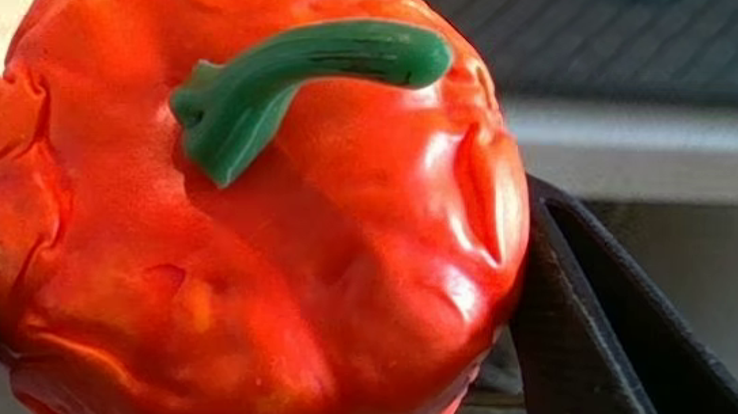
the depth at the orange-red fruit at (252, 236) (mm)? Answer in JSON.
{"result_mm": 91}
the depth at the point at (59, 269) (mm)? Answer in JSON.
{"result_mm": 86}
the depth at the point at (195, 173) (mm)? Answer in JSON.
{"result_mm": 92}
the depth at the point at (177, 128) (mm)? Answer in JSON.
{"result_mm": 93}
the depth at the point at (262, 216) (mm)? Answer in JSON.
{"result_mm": 91}
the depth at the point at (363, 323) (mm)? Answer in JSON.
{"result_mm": 90}
